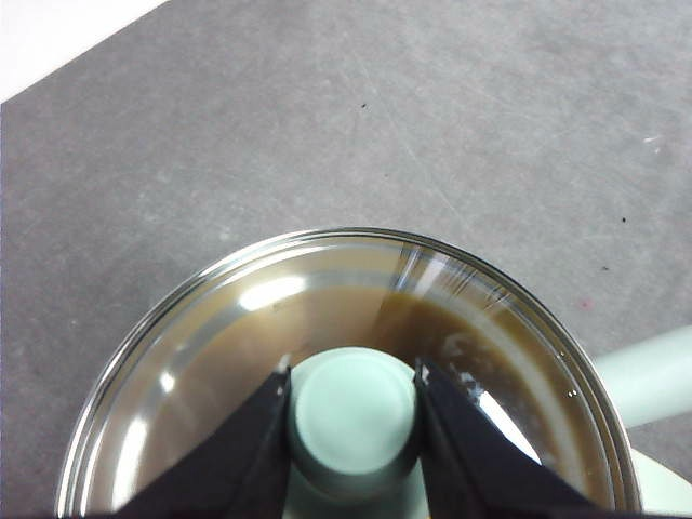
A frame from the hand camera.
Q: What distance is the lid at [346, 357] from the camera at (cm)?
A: 11.2 cm from the camera.
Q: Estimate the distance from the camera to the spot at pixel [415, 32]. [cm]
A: Depth: 53.7 cm.
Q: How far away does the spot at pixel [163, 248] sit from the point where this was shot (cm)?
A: Maybe 37.0 cm.
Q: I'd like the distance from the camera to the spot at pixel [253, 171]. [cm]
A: It's about 41.7 cm away.
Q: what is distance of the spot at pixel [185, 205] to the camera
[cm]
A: I'd say 39.5 cm.
